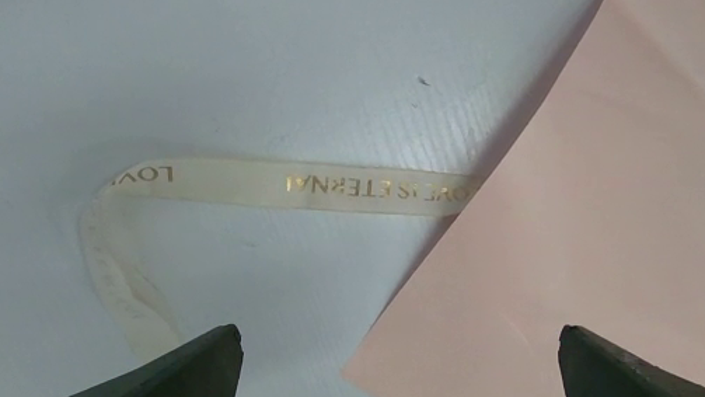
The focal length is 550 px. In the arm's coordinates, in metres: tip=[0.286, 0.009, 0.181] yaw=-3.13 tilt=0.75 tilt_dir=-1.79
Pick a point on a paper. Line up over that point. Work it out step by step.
Paper: pixel (663, 211)
Going straight down, the gripper lands at: (340, 261)
Error right in the image ≈ 0.197 m
Error up in the image ≈ 0.026 m
Image right, in the arm's axes = (cos(yaw), sin(yaw)) = (cos(-3.13), sin(-3.13)) = (-1.000, -0.012)
Image up, in the arm's axes = (-sin(yaw), cos(yaw)) = (0.012, -1.000)
Move = error right × image right + error up × image up = 0.197 × (-1.000, -0.012) + 0.026 × (0.012, -1.000) = (-0.197, -0.028) m
Target = tip + move = (0.286, 0.009) + (-0.197, -0.028) = (0.089, -0.019) m
Length of the move = √((-0.197)² + (-0.028)²) = 0.199 m
Already lined up (within 0.02 m)? 0.199 ≥ 0.02, so no
